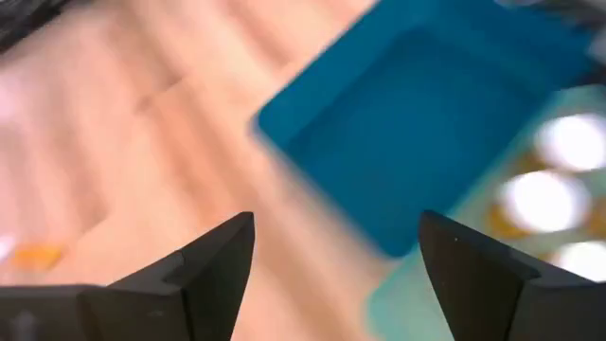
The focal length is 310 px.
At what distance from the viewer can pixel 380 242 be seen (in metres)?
0.30

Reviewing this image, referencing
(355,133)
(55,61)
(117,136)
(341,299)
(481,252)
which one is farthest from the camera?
(55,61)

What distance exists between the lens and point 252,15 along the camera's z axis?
0.44 m

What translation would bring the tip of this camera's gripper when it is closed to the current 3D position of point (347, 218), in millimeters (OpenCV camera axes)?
(30, 29, 202)

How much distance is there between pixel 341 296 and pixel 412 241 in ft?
0.28

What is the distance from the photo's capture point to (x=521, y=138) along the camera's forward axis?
11.90 inches

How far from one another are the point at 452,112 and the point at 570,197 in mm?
141

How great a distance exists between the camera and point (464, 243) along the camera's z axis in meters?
0.08

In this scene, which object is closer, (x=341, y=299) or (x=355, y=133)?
(x=341, y=299)

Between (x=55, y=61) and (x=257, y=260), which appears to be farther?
(x=55, y=61)

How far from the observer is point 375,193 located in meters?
0.31

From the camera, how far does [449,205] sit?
0.30 m

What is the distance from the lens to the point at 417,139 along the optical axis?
0.33 metres

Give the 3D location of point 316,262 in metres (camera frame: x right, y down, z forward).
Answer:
(0.009, 0.091, 0.304)

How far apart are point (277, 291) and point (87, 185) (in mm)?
293

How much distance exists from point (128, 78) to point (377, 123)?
1.213 ft

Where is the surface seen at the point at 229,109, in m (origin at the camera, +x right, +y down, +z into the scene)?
(-0.099, -0.079, 0.390)

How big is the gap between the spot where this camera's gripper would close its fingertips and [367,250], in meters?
0.20

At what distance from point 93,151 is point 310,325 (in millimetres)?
365

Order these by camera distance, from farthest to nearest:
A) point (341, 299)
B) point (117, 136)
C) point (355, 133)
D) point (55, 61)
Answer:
point (55, 61)
point (117, 136)
point (355, 133)
point (341, 299)

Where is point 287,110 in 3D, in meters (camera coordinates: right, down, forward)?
(-0.022, -0.066, 0.334)

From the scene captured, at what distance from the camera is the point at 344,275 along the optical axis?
0.29 meters

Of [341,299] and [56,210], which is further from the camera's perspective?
[56,210]

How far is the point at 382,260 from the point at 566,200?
151mm

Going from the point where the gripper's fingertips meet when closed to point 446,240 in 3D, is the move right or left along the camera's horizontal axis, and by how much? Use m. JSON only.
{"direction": "right", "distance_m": 0.031}

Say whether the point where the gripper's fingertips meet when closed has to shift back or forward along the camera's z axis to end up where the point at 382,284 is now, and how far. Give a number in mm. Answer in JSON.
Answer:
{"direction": "forward", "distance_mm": 176}

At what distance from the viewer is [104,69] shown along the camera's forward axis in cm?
46.7
